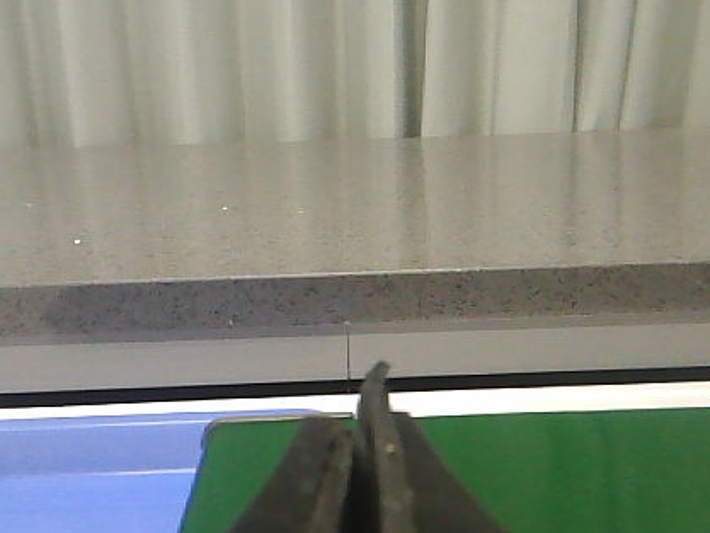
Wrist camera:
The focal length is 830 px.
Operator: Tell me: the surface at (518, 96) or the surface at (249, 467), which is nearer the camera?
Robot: surface at (249, 467)
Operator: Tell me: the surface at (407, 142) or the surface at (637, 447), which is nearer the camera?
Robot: surface at (637, 447)
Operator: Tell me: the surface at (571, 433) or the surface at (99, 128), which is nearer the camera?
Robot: surface at (571, 433)
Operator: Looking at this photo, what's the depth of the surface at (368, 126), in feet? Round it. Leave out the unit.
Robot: 4
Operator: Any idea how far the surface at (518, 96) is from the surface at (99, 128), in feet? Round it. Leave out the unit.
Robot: 2
